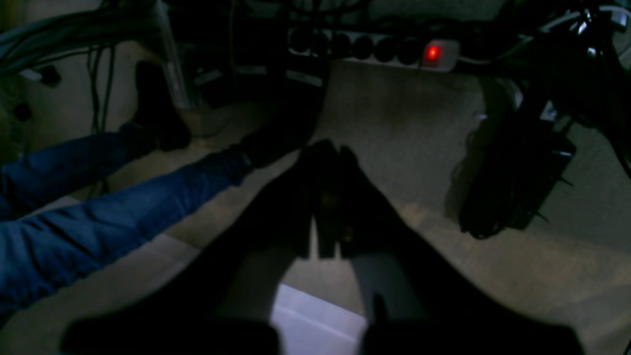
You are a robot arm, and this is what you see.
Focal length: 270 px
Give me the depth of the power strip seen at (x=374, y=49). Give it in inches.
Around 18.3 inches.
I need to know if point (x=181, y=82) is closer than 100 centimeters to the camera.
Yes.
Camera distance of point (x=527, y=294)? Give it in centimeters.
Around 71.9 centimeters.
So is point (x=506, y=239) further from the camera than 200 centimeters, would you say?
No.
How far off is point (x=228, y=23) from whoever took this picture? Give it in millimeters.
Around 576 millimeters.
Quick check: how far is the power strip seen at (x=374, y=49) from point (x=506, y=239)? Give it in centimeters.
Around 55.8 centimeters.
